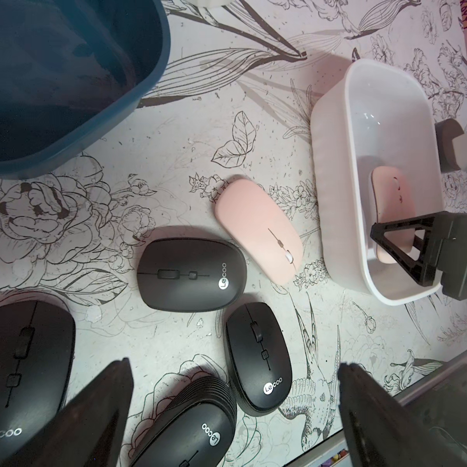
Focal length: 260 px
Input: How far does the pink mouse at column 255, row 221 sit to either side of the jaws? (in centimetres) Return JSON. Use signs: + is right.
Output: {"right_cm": 1.7}
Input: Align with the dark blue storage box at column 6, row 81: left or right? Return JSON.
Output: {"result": "left"}
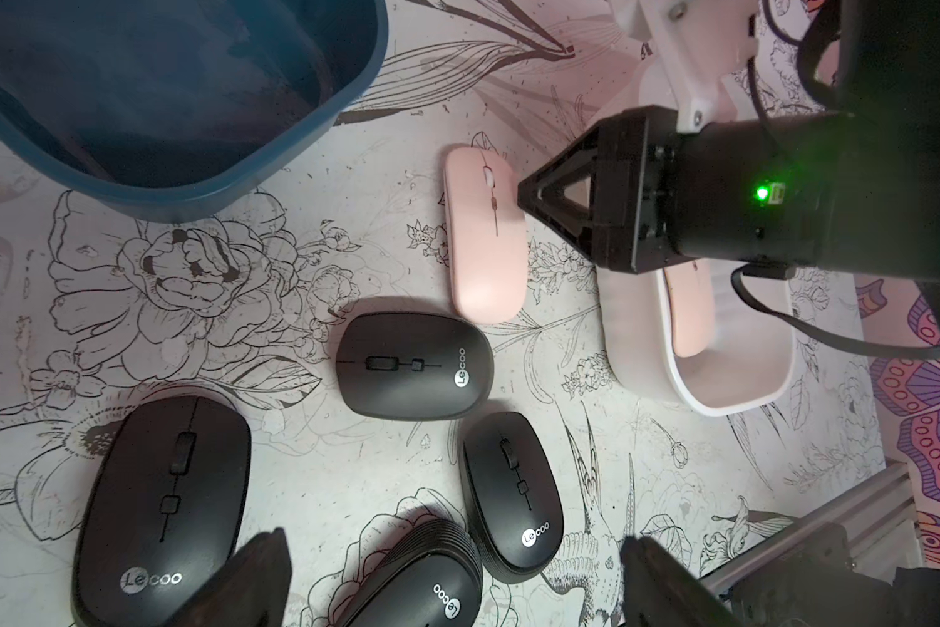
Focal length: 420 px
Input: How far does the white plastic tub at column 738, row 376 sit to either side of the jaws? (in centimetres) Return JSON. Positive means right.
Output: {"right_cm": 23.3}
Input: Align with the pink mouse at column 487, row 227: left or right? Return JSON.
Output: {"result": "right"}
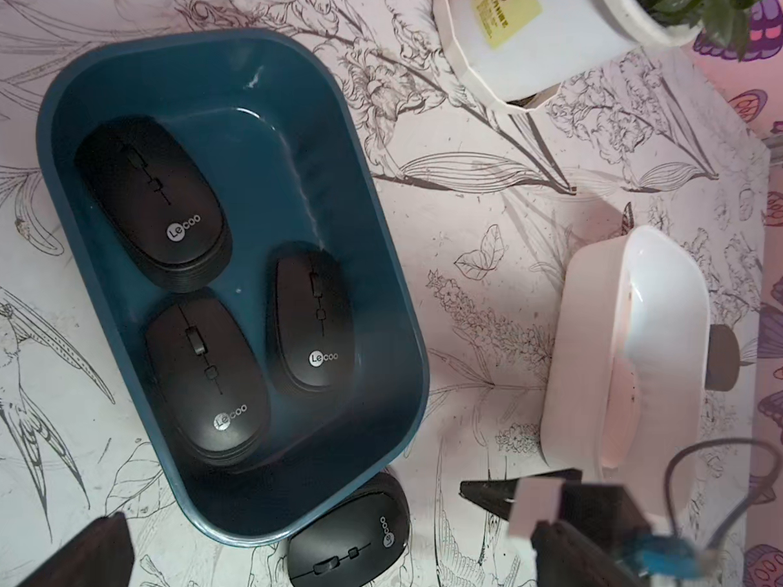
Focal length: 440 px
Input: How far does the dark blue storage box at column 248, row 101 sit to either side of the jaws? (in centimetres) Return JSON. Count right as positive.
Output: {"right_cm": -5.7}
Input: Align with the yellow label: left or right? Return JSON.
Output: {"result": "right"}
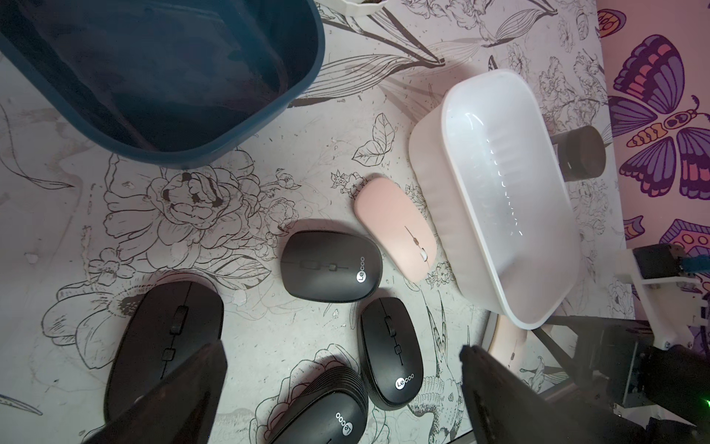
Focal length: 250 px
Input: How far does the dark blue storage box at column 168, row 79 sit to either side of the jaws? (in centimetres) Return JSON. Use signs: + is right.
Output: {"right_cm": -13.7}
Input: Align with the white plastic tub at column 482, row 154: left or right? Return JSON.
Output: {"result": "right"}
